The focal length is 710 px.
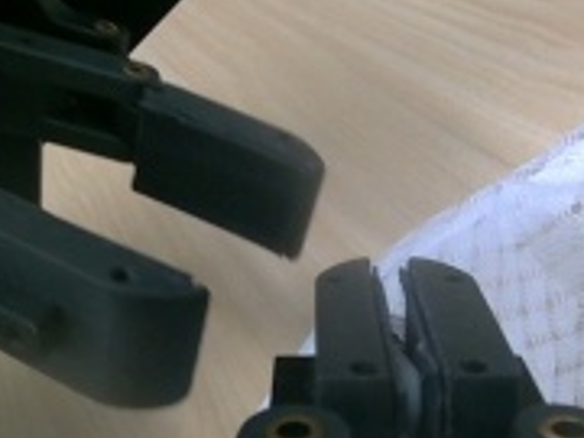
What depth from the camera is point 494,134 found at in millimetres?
196

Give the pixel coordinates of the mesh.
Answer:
[403, 319]

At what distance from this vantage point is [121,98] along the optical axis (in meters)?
0.147

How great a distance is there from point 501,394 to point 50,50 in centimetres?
11.9

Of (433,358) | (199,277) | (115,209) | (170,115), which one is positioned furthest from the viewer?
(115,209)

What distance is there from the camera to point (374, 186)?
21.3cm

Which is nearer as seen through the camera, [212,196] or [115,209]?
[212,196]

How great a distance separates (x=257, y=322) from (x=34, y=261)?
0.383ft

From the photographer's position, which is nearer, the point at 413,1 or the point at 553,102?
the point at 553,102

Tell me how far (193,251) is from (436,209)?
0.307 feet

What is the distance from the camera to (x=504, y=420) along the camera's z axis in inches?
2.77

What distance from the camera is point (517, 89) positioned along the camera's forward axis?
0.200 metres

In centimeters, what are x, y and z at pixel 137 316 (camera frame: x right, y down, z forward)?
(-2.1, 1.4, 9.9)

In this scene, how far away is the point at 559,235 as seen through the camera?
159 mm

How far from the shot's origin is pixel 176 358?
107 millimetres

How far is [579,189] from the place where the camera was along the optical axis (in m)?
0.162

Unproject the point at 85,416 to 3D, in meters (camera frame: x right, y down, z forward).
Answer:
(-0.069, 0.067, 0.235)

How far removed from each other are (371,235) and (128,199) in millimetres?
128
